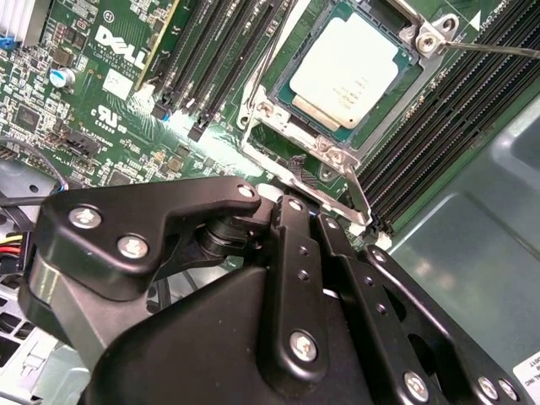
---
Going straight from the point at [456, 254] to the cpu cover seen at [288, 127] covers 4.3 inches.
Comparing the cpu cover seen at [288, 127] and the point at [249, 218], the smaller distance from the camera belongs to the point at [249, 218].
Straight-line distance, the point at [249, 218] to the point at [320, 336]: 2.1 inches.
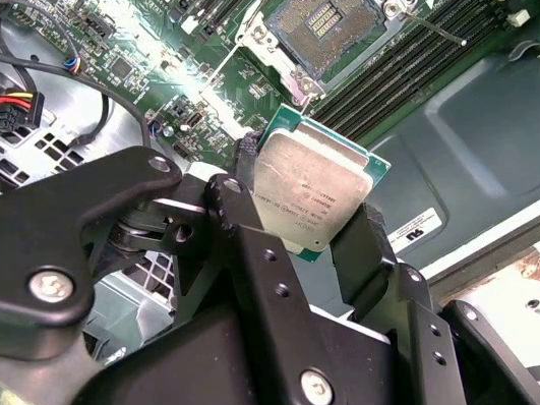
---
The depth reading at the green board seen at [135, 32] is 10.5 inches.
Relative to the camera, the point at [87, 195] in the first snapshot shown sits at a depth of 3.1 inches.
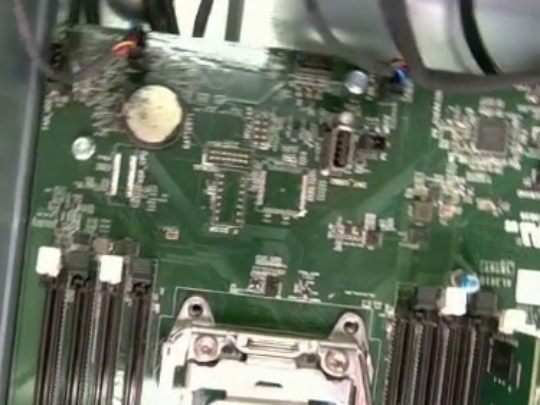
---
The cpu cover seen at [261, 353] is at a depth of 7.7 inches.
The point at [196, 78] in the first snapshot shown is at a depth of 6.7 inches.
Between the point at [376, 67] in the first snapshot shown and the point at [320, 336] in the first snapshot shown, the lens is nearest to the point at [320, 336] in the first snapshot shown.
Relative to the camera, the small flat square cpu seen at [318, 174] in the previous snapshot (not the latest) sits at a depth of 5.8 inches.
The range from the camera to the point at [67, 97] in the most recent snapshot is 7.8 inches.
